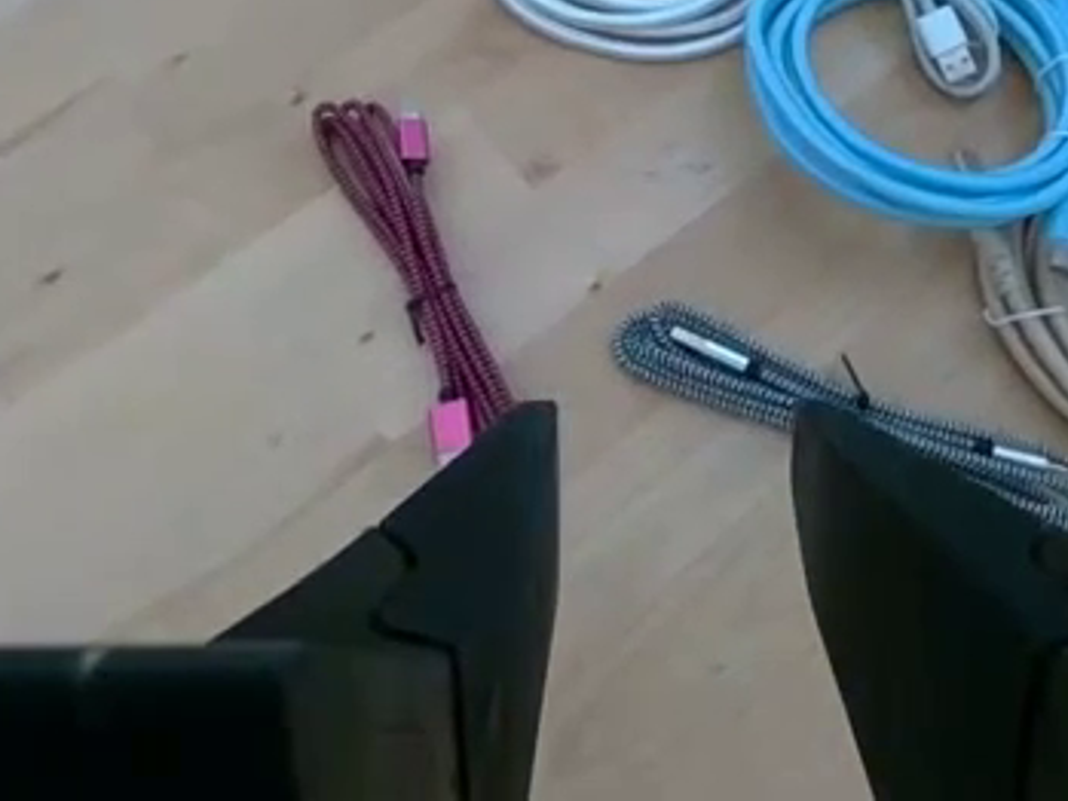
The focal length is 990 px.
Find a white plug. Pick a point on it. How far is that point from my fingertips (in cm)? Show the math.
Where the fingertips would meet: at (672, 433), depth ≈ 11.0 cm
White plug: at (944, 35), depth ≈ 38.5 cm
Ahead = object depth − fingertip depth = 38.5 − 11.0 = 27.5 cm
Right of the fingertips ≈ 13.2 cm
Down from the fingertips ≈ -10.7 cm
Distance = √(ahead² + right² + down²) = √(27.5² + 13.2² + (-10.7)²) = 32.3 cm
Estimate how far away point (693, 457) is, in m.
0.34
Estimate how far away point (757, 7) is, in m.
0.38
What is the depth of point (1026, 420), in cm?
35.2
